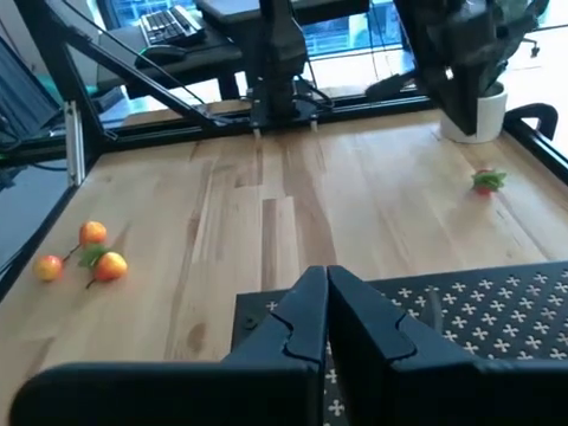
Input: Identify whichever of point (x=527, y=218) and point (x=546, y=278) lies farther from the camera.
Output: Point (x=527, y=218).
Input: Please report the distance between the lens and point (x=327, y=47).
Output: It's roughly 3454 millimetres from the lens.
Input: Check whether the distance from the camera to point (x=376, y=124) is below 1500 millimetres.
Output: Yes.
